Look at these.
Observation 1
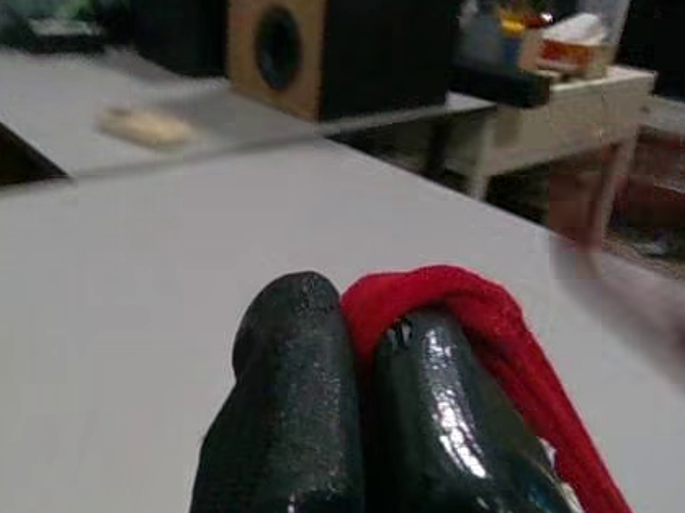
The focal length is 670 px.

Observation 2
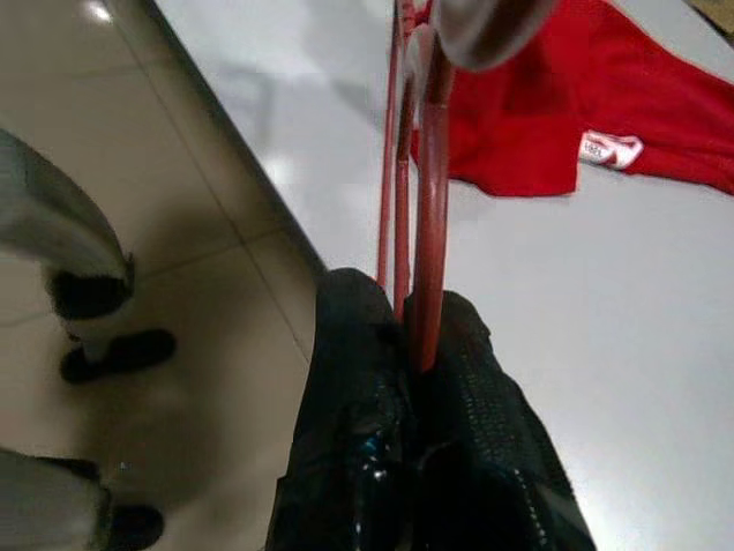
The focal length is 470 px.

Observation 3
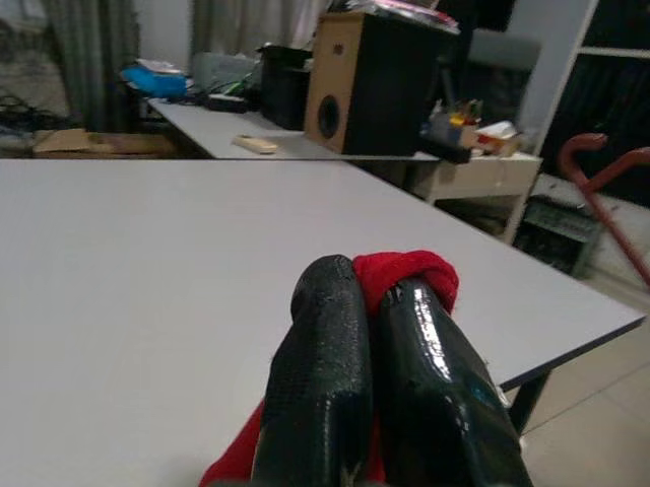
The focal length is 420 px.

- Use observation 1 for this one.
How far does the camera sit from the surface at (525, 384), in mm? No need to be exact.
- 87 mm
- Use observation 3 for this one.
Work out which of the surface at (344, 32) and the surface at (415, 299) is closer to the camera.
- the surface at (415, 299)
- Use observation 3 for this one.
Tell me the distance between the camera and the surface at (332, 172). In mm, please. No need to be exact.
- 909 mm
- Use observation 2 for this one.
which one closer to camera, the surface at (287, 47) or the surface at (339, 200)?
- the surface at (339, 200)
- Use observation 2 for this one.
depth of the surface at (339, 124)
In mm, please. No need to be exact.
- 291 mm
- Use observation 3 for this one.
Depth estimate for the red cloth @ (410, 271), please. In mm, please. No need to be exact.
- 76 mm
